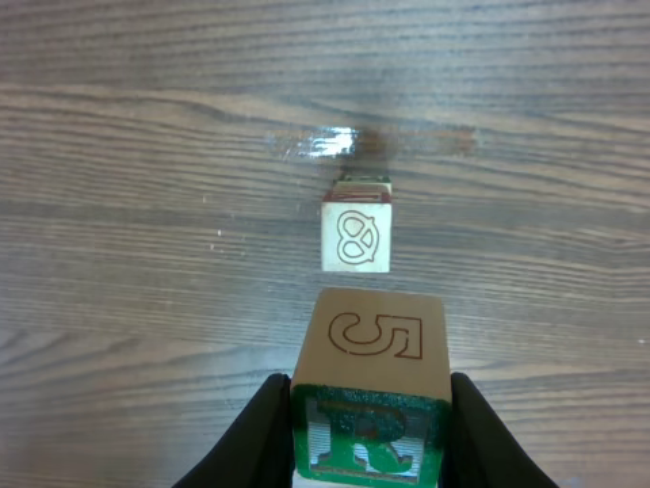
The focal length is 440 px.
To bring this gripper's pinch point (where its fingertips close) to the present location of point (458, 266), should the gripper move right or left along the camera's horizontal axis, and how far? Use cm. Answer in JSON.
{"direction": "right", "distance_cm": 8.0}

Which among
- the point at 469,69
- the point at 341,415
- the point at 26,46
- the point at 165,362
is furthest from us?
the point at 165,362

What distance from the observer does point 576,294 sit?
0.276 metres

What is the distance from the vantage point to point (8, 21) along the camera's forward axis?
26.5cm

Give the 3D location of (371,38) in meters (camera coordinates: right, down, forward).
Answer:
(0.027, -0.116, 0.248)

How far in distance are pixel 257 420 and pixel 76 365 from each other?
0.306 m

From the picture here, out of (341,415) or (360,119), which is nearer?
(341,415)

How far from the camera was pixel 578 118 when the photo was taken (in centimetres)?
24.7

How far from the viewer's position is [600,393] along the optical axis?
0.293 metres

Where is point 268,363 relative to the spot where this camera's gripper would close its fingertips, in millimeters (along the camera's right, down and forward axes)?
(-45, 50, 215)

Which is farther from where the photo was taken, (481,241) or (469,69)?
(481,241)

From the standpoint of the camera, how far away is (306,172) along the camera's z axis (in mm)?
272

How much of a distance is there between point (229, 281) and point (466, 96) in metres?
0.188

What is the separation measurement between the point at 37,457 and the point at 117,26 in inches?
12.56

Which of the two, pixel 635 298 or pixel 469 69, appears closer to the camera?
pixel 469 69

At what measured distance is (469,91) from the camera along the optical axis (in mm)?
250

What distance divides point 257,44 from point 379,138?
8.8 centimetres

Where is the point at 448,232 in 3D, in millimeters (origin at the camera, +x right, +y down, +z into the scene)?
(78, -7, 273)

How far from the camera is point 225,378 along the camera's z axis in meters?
0.316

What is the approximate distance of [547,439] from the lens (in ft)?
1.007

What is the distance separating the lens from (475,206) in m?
0.267

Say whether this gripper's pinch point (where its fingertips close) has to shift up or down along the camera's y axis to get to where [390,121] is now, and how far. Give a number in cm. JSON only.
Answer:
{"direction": "up", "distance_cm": 10.7}

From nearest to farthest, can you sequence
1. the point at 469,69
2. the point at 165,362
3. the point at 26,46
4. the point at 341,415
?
the point at 341,415 < the point at 469,69 < the point at 26,46 < the point at 165,362

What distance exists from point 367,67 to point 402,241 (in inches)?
4.20

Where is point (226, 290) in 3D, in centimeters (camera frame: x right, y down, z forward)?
(-6.5, 3.1, 29.8)

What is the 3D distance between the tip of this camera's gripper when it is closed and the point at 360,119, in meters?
0.198

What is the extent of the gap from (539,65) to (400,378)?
0.232 metres
